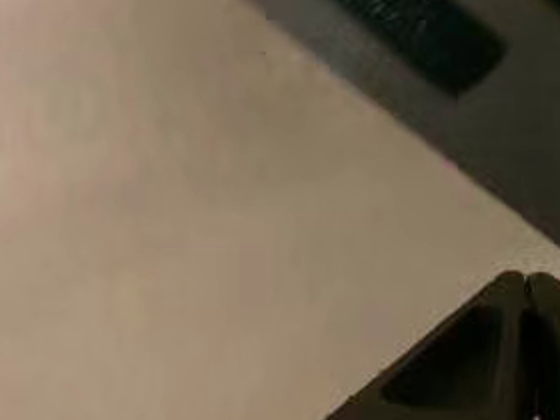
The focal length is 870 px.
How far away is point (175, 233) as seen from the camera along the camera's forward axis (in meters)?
0.186

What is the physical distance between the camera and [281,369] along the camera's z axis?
0.204m

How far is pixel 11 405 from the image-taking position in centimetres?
21.7

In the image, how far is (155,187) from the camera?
0.180m

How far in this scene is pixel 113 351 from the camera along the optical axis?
20.5cm

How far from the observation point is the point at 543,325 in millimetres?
113

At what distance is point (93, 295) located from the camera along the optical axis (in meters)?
0.197
